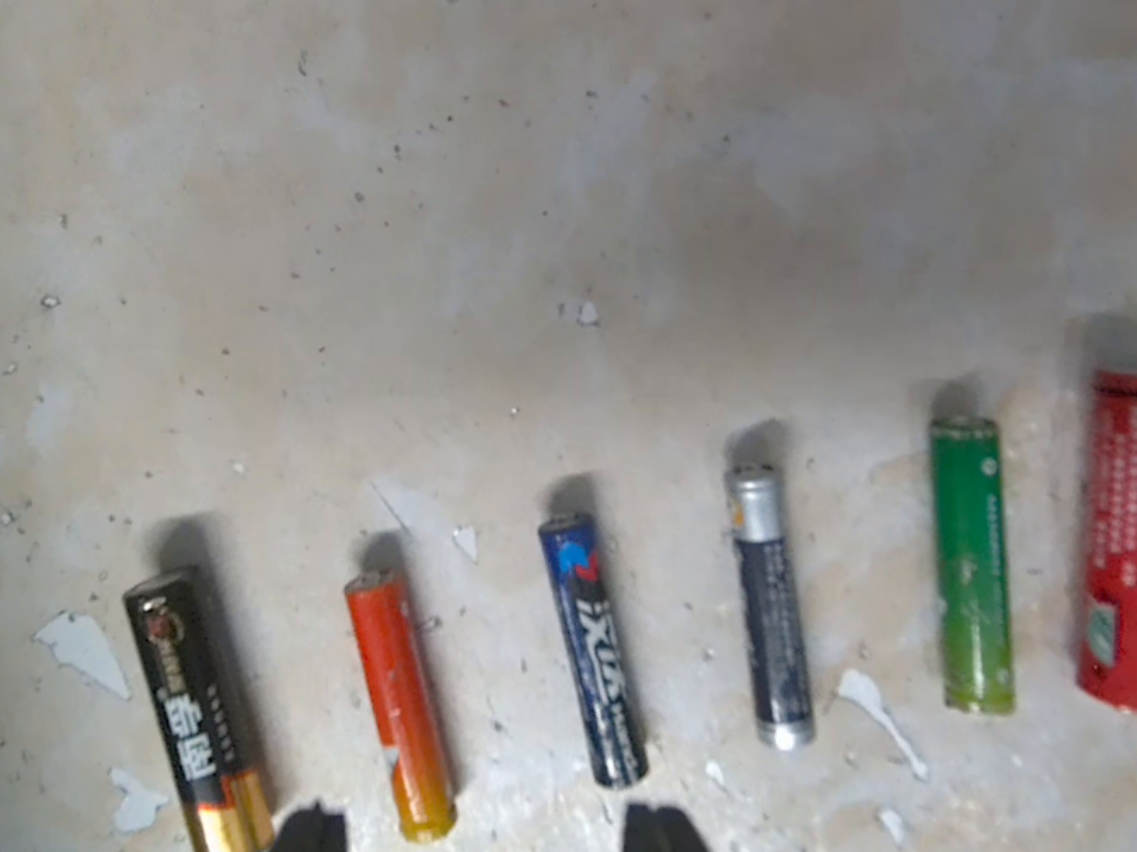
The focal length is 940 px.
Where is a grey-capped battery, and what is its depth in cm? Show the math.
Pixel: (783, 709)
Edges: (753, 467), (788, 748)
Size in pixels = √((788 - 753)² + (748 - 467)²) = 283 px
Real size ≈ 4.3 cm
Distance = focal length × real size / size in pixels = 940 × 4.3 / 283 = 14.3 cm
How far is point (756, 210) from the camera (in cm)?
15.7
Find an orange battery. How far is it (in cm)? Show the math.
Pixel: (380, 615)
Edges: (371, 573), (434, 839)
Size in pixels = √((434 - 371)² + (839 - 573)²) = 273 px
Real size ≈ 4.4 cm
Distance = focal length × real size / size in pixels = 940 × 4.4 / 273 = 15.2 cm
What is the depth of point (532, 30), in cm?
16.1
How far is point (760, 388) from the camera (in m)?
0.159
